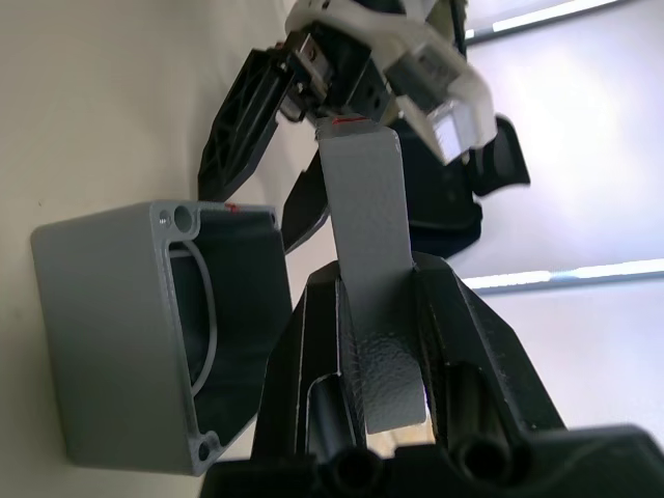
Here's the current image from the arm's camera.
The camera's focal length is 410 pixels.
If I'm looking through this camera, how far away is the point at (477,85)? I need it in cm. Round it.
Somewhere near 14 centimeters.
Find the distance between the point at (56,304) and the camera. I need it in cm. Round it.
The point at (56,304) sits about 11 centimeters away.
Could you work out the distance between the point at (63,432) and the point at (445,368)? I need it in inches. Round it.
It comes to 5 inches.
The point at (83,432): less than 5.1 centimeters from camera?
No
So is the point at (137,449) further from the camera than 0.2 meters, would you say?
No
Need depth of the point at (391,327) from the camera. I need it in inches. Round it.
About 4 inches.
